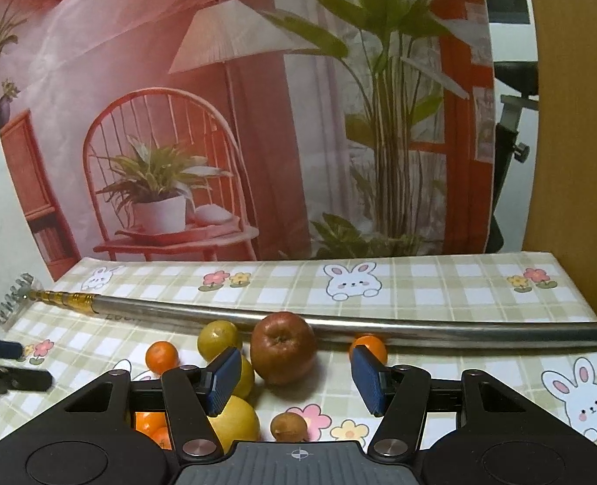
As seen in the photo, which lies farther from the camera: the red apple seen at <284, 347> or the surface at <243, 137>? Tell me briefly.
The surface at <243, 137> is further.
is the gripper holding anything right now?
No, nothing is clearly held between the gripper's fingers.
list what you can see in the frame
Several round fruits, a long metal rod, a bunny-print checked cloth, a backdrop printed with a chair and plants, and the black gripper.
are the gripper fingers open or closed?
Open, spread apart
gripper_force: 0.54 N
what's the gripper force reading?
0.54 N
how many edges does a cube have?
A cube has 12 edges.
